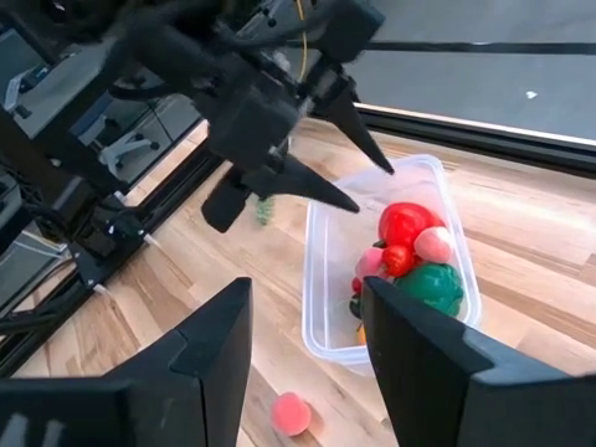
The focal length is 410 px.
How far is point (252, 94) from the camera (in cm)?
25.8
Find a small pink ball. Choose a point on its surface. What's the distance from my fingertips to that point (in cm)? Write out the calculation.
Where the fingertips would meet: at (314, 293), depth ≈ 10.9 cm
Small pink ball: at (433, 246), depth ≈ 31.8 cm
Forward = object depth − fingertip depth = 31.8 − 10.9 = 20.9 cm
Right of the fingertips ≈ 11.4 cm
Down from the fingertips ≈ -0.1 cm
Distance = √(forward² + right² + down²) = √(20.9² + 11.4² + (-0.1)²) = 23.8 cm
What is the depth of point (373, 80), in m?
2.266
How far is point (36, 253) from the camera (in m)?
2.638
